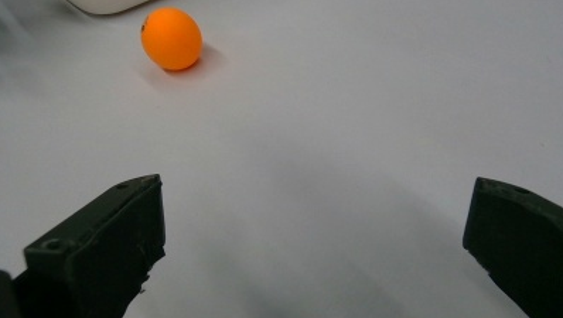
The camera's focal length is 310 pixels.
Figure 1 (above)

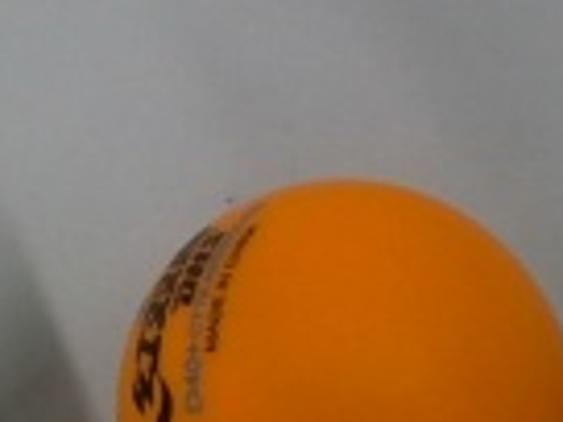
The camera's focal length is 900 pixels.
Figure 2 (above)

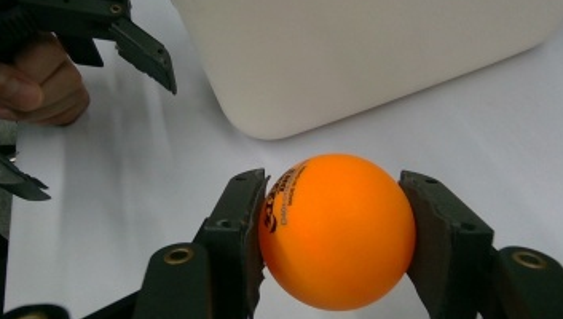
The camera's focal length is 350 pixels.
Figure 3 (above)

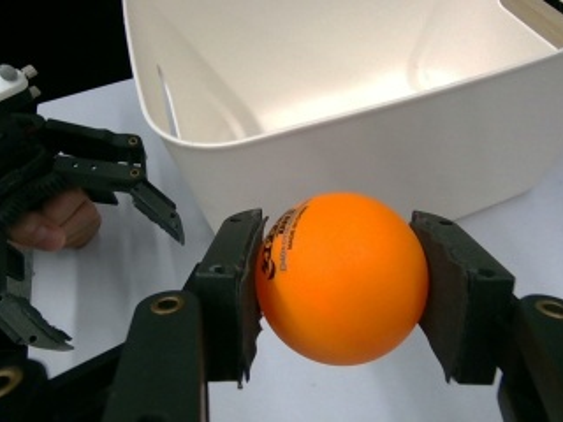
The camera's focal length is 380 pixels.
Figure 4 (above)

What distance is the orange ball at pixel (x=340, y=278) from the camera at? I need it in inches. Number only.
2.5

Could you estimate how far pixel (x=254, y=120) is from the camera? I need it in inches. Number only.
13.8

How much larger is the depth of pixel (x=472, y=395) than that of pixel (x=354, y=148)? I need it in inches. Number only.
2.1

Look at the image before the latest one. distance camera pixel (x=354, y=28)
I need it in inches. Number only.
6.6

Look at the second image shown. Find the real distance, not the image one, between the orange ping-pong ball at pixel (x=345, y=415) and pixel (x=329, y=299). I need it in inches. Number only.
0.3

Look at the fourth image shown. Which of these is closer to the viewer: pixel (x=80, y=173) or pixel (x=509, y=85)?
pixel (x=509, y=85)

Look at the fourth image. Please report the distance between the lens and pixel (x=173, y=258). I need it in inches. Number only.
11.5

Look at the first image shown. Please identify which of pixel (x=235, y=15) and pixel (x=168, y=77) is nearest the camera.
pixel (x=168, y=77)

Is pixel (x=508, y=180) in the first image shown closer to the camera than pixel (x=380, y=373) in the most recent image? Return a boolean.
true

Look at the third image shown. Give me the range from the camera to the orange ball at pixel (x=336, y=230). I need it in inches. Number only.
2.5

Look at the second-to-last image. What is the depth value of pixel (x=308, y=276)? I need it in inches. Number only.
2.6

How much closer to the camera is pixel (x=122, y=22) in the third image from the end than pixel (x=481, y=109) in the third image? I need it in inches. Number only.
3.9

